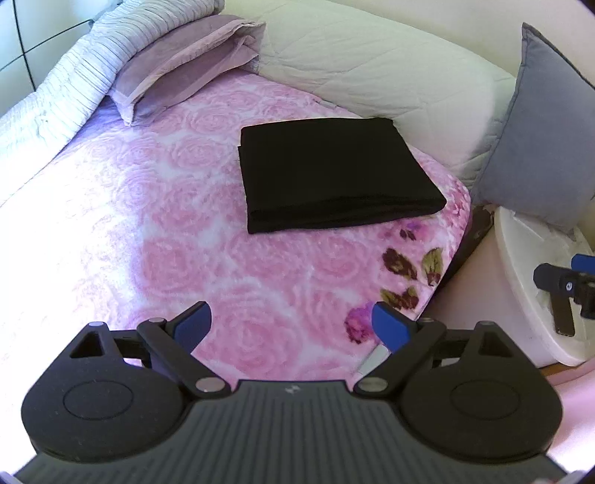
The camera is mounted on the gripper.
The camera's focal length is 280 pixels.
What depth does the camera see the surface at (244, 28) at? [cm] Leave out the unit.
58.8
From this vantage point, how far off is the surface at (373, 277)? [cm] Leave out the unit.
40.5
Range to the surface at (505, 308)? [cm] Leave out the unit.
46.7
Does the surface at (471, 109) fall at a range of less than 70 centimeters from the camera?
yes
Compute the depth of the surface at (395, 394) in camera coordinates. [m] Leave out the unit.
0.062
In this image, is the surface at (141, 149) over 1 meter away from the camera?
no
